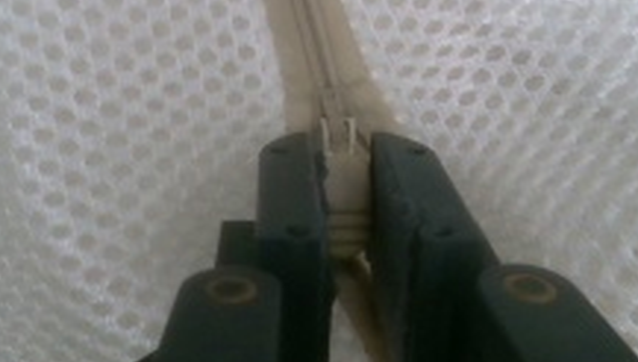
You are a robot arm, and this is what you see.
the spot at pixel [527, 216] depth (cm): 13
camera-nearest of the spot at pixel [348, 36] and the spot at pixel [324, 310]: spot at pixel [324, 310]
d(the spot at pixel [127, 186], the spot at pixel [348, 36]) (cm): 4
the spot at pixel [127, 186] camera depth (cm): 9
